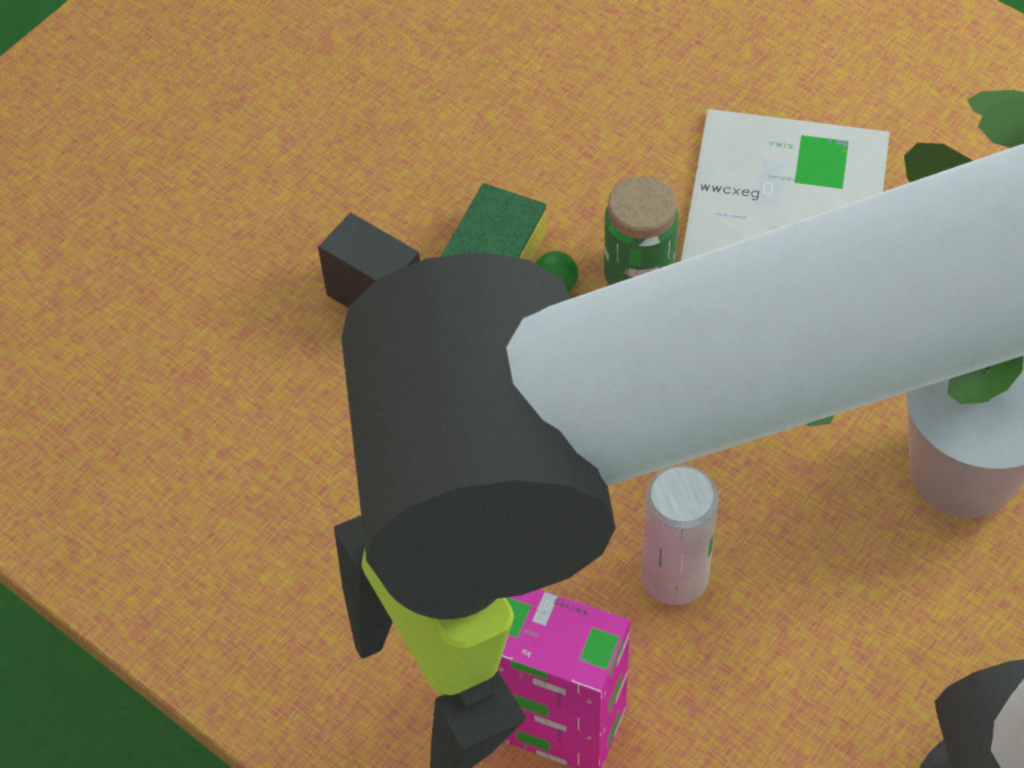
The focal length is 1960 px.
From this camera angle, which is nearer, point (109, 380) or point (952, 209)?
point (952, 209)

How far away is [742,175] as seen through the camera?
1.740 meters

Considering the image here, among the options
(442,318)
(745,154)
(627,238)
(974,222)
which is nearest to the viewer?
(974,222)

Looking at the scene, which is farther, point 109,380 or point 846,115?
point 846,115

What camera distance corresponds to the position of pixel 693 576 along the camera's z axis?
1485mm

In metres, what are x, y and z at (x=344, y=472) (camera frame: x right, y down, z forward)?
(-0.137, 0.072, 1.599)

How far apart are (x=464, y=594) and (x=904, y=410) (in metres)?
0.823

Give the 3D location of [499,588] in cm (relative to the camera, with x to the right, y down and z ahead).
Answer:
(-0.6, 9.1, 87.1)

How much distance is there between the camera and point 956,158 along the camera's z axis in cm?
134.2

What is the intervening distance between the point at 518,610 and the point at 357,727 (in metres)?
0.201

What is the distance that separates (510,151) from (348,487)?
370 millimetres

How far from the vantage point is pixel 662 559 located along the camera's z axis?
146.3cm

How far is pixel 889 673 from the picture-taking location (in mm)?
1490

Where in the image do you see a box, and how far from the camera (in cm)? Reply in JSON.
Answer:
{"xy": [566, 677], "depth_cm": 132.8}

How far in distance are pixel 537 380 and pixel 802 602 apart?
0.759 metres

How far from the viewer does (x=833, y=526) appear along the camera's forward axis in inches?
61.39

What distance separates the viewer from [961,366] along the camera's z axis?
79.5 centimetres

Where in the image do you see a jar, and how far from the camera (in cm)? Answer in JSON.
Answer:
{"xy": [639, 228], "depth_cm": 159.6}

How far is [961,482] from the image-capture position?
149.5 cm
